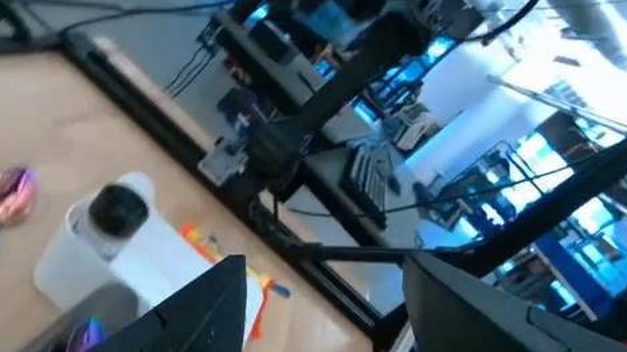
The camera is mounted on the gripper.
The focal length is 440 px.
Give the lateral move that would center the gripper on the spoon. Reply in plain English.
Just about 26.4 cm left.
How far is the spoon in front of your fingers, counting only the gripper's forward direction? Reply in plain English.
28.2 cm ahead.
